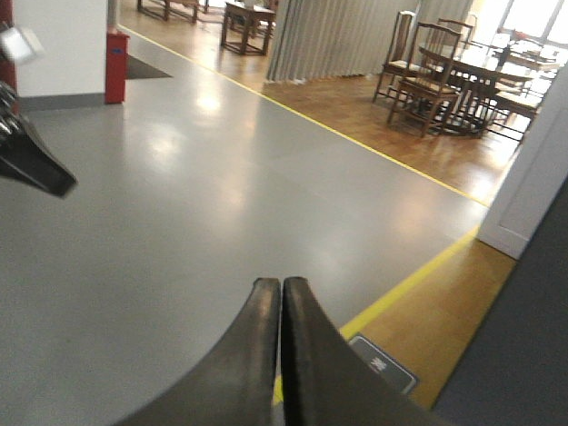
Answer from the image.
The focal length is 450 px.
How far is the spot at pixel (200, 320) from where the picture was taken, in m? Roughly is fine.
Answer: Looks like 1.77 m.
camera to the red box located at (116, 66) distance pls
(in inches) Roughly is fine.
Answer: That's 126 in.
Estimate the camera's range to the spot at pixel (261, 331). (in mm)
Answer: Estimated at 89 mm.
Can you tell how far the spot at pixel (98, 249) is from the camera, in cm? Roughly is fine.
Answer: Close to 202 cm.
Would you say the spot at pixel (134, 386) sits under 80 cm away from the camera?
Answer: No.
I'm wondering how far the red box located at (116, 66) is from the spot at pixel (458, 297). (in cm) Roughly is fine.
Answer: About 271 cm.
